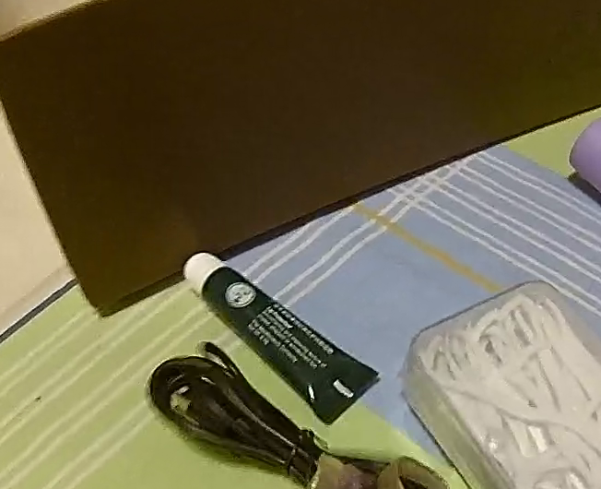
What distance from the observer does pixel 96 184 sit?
21.5 centimetres

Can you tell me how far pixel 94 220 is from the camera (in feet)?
0.733

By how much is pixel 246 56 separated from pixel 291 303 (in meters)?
0.092

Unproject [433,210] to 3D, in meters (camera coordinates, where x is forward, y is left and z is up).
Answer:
(0.280, -0.054, 0.014)

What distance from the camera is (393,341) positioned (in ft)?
0.775

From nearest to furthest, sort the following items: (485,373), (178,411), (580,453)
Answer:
1. (580,453)
2. (485,373)
3. (178,411)

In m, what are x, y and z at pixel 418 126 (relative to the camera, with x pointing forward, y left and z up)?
(0.273, -0.047, 0.048)

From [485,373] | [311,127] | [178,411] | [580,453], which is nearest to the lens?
[580,453]

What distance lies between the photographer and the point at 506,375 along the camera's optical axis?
0.193 metres

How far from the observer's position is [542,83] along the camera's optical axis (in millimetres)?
289

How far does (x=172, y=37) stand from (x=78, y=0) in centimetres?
25.5

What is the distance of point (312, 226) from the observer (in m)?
0.278

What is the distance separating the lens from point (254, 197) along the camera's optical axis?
25.6 cm

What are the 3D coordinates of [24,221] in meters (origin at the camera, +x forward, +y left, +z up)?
(0.294, 0.124, 0.014)

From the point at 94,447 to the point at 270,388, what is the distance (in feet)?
0.208

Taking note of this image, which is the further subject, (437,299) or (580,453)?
(437,299)

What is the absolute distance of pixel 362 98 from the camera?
0.247 metres

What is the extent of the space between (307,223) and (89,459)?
0.126m

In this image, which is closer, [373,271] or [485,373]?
[485,373]

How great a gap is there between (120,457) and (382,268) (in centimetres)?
11.8

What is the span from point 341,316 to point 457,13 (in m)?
0.119

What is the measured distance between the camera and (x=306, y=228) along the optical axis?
10.91 inches
